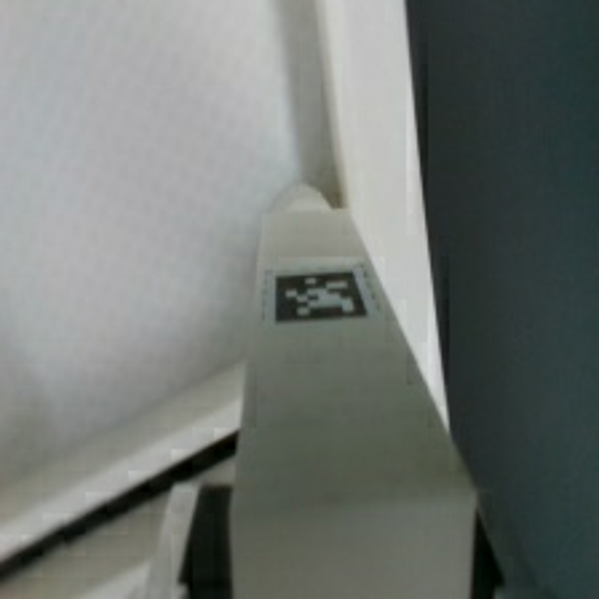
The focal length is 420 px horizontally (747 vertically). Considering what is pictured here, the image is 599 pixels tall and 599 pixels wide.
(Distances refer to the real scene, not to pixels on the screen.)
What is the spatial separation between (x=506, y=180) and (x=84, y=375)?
0.19 meters

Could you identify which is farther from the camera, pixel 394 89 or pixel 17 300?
pixel 17 300

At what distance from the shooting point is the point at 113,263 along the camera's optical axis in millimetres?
177

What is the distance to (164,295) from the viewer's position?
180 millimetres

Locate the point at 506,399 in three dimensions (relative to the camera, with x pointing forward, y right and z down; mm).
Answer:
(201, 96, 28)

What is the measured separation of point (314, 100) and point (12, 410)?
0.489 ft

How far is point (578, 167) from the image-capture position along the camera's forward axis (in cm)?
18.8

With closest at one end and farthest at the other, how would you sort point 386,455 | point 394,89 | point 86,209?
point 386,455 < point 394,89 < point 86,209

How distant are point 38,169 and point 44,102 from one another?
0.01 meters

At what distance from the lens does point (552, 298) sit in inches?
7.70

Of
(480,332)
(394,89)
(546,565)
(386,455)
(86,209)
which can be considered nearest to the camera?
(386,455)

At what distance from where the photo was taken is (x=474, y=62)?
178 millimetres

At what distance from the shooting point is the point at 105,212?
0.570ft

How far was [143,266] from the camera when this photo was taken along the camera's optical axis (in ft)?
0.58

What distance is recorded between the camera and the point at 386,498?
0.06 meters

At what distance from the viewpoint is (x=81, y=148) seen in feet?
0.56

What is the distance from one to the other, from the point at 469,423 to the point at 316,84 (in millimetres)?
114

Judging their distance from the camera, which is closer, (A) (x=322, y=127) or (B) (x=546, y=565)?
(A) (x=322, y=127)

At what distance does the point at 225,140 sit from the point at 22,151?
3.14 inches

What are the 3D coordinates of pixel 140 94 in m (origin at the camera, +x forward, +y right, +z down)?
(0.168, -0.065, -0.045)

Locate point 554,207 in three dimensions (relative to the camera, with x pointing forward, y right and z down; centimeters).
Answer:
(19.0, 11.2, -2.2)

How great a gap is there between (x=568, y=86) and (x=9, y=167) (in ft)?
0.76

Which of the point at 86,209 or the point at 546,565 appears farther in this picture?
the point at 546,565
